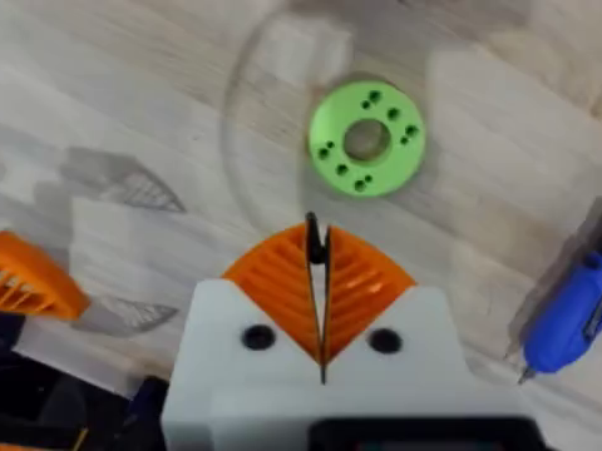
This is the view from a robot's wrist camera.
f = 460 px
Comparing the spot at column 166, row 264 with the spot at column 488, row 120, the object at greater depth is the spot at column 166, row 264.
The distance separating the spot at column 18, row 222 and the spot at column 166, row 264 is roughly thirteen centimetres.
The camera is separated from the spot at column 89, row 248 by forty-two centimetres.
